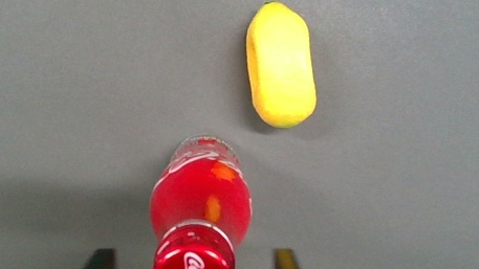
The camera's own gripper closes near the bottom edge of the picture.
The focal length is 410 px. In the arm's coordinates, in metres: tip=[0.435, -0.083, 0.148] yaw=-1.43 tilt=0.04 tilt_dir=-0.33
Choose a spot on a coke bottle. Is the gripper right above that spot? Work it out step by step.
Coke bottle: at (197, 222)
Going straight down, the gripper lands at: (189, 266)
Offset right in the picture: about 0.004 m
Offset up in the picture: about 0.021 m
Picture right, in the arm's axes = (cos(yaw), sin(yaw)) = (cos(-1.43), sin(-1.43)) = (0.140, -0.990)
Picture up, in the arm's axes = (-sin(yaw), cos(yaw)) = (0.990, 0.140)
Move = offset right * picture right + offset up * picture up = 0.004 * (0.140, -0.990) + 0.021 * (0.990, 0.140) = (0.021, -0.001) m
New position = tip + move = (0.435, -0.083) + (0.021, -0.001) = (0.456, -0.084) m
Length of the move = sqrt(0.021^2 + (-0.001)^2) = 0.021 m
Lined up (within 0.02 m)? 0.021 >= 0.02, so no
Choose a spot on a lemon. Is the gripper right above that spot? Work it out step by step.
Lemon: at (281, 65)
Going straight down, the gripper lands at: (189, 266)
Offset right in the picture: about 0.054 m
Offset up in the picture: about 0.082 m
Picture right, in the arm's axes = (cos(yaw), sin(yaw)) = (cos(-1.43), sin(-1.43)) = (0.140, -0.990)
Picture up, in the arm's axes = (-sin(yaw), cos(yaw)) = (0.990, 0.140)
Move = offset right * picture right + offset up * picture up = 0.054 * (0.140, -0.990) + 0.082 * (0.990, 0.140) = (0.089, -0.042) m
New position = tip + move = (0.435, -0.083) + (0.089, -0.042) = (0.524, -0.125) m
Length of the move = sqrt(0.089^2 + (-0.042)^2) = 0.098 m
Lined up (within 0.02 m)? 0.098 >= 0.02, so no
